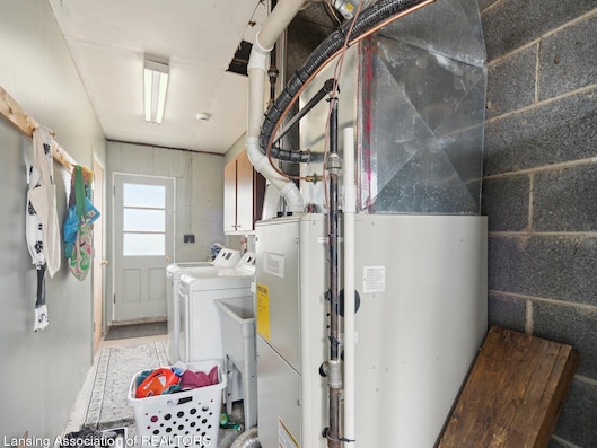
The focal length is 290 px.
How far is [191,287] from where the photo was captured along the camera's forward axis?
2042 mm

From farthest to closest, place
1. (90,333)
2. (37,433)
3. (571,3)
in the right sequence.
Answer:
(90,333) → (37,433) → (571,3)

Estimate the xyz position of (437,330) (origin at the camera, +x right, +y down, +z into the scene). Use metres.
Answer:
(0.56, 0.43, 1.21)

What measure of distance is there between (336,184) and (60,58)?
7.03 ft

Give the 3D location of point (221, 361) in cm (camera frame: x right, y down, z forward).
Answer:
(-58, 102, 210)

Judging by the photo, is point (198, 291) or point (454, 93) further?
point (198, 291)

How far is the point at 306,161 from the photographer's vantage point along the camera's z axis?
1452 mm

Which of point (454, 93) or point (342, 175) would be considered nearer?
point (342, 175)

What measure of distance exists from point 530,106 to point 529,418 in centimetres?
122

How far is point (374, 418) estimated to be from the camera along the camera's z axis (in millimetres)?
1093

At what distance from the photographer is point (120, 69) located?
2269 mm

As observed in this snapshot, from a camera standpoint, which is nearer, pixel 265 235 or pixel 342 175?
pixel 342 175

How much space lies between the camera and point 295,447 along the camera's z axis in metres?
1.08

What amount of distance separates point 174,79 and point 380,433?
2849 mm

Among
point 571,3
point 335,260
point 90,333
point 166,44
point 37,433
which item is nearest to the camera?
point 335,260

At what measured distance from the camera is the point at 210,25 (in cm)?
185

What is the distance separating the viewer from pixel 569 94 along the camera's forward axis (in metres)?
1.18

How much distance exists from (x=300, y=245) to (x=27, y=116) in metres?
1.40

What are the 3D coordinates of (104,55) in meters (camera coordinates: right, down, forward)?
(-1.49, -1.29, 2.08)

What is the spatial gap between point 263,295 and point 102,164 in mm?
3339

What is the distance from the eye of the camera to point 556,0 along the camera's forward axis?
1.21 metres

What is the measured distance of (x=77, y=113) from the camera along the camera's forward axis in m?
2.27

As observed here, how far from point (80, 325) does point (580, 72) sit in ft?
11.4
